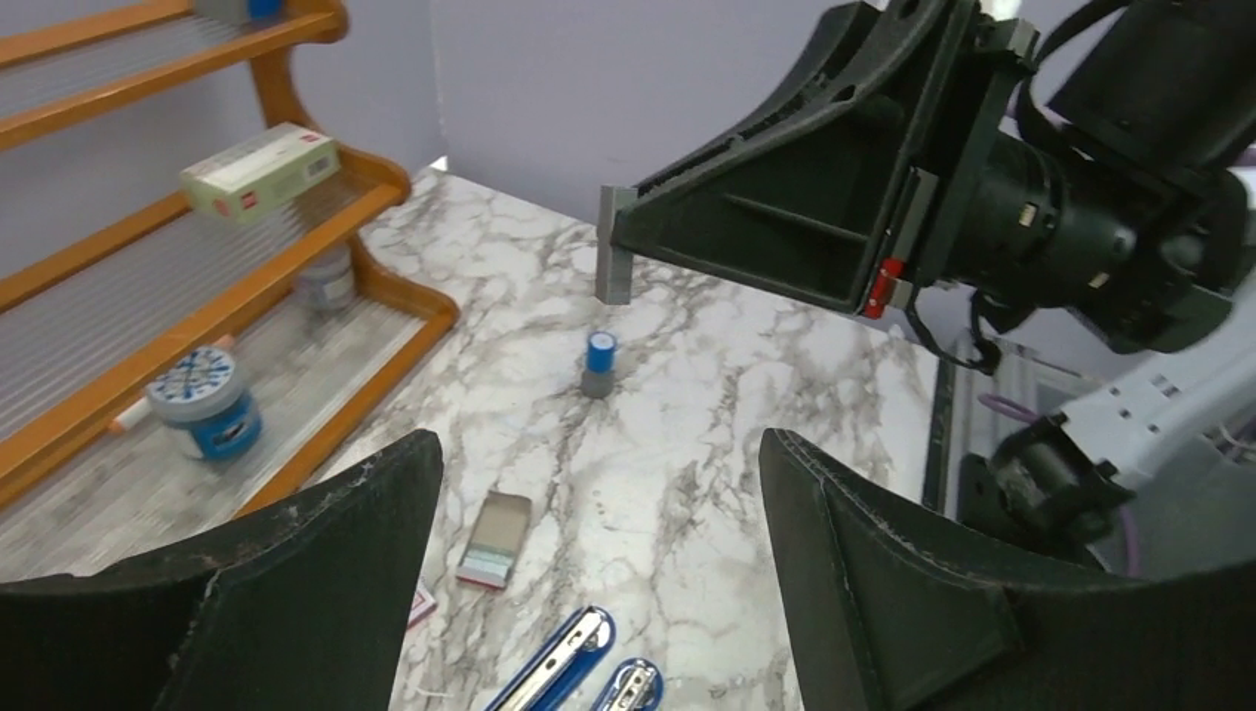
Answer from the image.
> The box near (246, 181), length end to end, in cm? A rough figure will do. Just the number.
12
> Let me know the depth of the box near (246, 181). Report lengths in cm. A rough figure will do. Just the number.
50
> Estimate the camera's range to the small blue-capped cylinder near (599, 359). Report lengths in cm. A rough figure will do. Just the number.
61
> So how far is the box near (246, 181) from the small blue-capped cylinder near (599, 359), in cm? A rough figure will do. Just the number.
32
